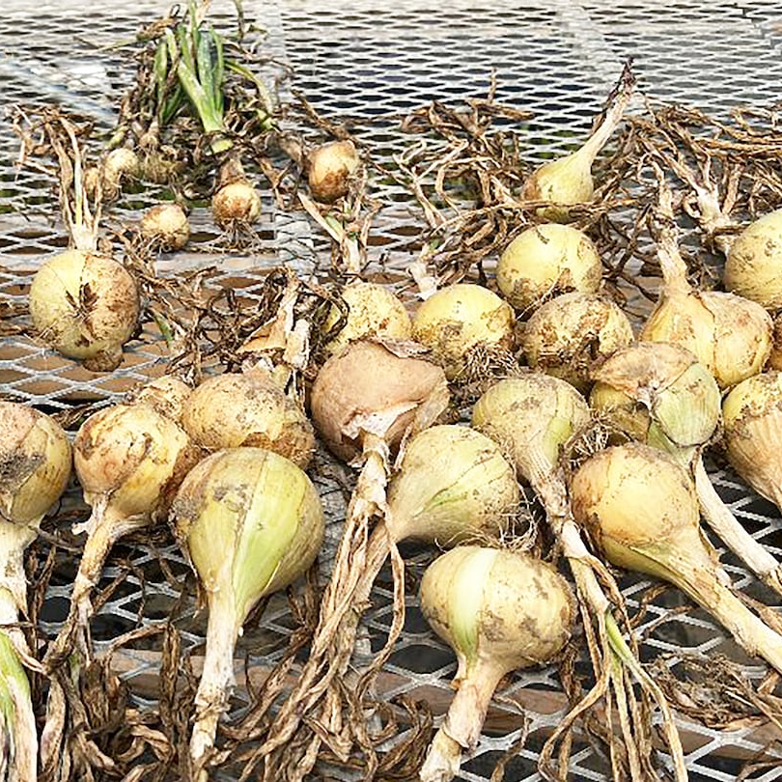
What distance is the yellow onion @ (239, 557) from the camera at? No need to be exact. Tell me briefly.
I'd estimate 0.87m.
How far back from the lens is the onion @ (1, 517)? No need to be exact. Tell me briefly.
Approximately 0.91m.
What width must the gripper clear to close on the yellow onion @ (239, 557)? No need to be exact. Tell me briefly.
About 0.07m across.
